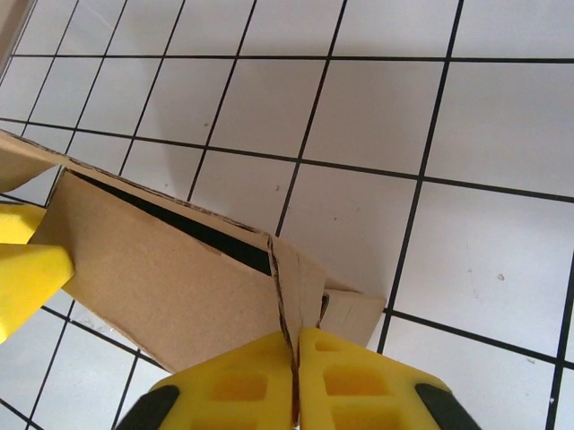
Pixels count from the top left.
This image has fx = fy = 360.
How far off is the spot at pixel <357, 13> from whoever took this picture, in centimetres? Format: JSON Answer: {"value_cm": 32}
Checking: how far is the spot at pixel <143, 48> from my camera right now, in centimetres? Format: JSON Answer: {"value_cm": 42}
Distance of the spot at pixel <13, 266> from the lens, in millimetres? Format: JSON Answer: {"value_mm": 137}
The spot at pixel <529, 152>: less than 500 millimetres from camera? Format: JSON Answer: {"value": true}
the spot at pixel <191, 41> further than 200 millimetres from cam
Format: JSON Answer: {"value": true}
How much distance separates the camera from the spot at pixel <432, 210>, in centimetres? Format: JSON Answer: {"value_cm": 25}
